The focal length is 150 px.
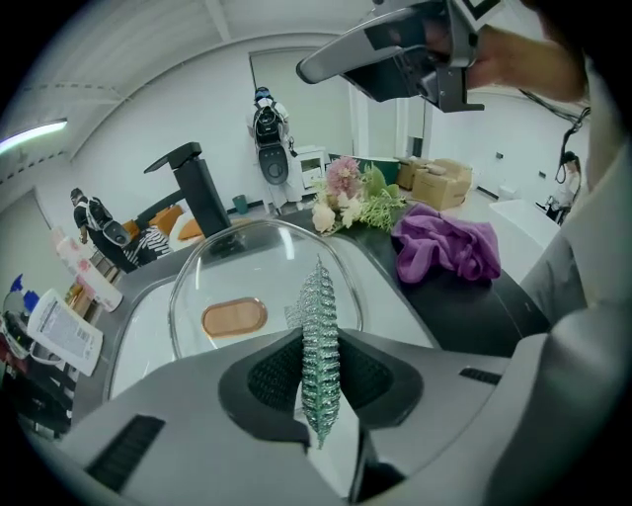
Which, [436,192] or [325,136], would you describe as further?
[325,136]

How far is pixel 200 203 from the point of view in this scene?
0.622 feet

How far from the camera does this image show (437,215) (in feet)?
0.607

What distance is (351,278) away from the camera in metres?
0.184

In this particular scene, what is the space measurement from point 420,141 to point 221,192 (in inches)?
165.90

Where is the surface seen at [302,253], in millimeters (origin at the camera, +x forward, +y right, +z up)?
(226, -20, 2)

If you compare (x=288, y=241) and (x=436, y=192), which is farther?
(x=436, y=192)

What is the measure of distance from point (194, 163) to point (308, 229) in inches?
8.07

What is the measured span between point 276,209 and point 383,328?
224.9cm

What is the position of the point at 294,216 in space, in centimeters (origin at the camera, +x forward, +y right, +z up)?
(29.3, -4.3, 7.7)

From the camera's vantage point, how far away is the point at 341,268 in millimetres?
201

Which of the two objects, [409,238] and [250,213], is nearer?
[409,238]

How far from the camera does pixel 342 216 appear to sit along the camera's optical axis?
0.229m

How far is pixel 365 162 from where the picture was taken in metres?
1.821

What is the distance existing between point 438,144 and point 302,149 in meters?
2.893

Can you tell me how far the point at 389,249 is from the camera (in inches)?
7.79

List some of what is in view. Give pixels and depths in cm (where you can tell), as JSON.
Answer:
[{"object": "lid", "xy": [267, 282]}, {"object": "silvery-green mesh scrubber", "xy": [321, 340]}, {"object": "purple cloth", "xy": [445, 246], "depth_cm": 15.6}]

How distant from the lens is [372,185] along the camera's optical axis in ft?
0.731
